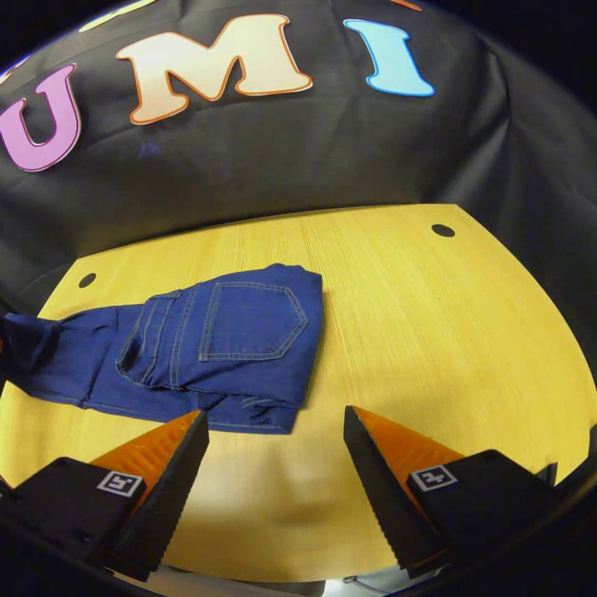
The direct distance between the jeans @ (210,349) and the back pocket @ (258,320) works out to 3 in.
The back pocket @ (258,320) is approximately 5 in in width.
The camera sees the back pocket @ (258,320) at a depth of 13 in.
